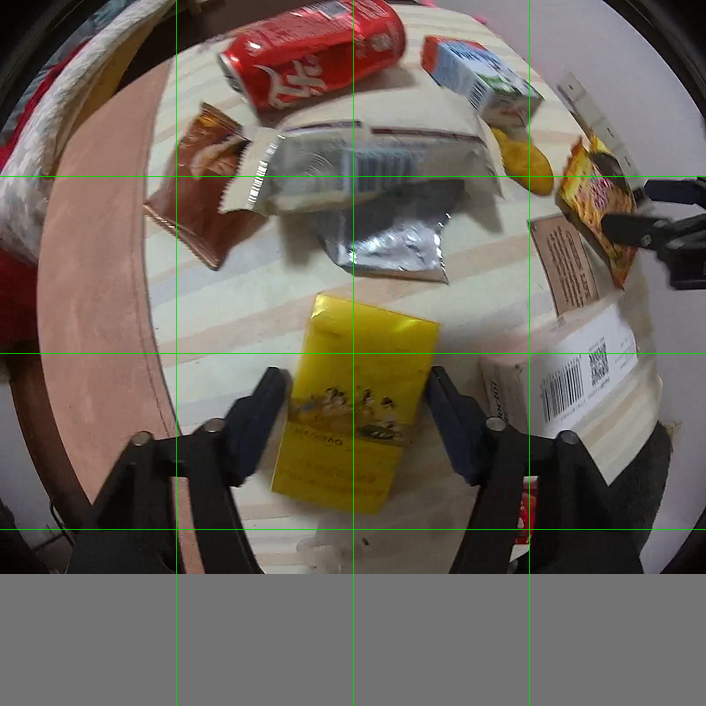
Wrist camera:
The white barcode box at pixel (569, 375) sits 86 mm from the camera.
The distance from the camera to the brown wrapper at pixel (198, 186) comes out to 97 mm.
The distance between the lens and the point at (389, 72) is 139 mm.
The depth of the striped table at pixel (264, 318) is 121 mm.
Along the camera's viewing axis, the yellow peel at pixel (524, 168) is 123 mm out.
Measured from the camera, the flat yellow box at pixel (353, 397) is 106 mm away.
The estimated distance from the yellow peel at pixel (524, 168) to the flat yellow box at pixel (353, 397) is 155 mm.
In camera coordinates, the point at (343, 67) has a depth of 103 mm.
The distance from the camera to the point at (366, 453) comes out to 103 mm.
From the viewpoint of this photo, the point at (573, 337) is 89 mm away.
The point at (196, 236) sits 111 mm from the camera.
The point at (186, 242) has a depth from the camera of 114 mm.
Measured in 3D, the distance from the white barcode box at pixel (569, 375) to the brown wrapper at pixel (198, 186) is 181 mm.
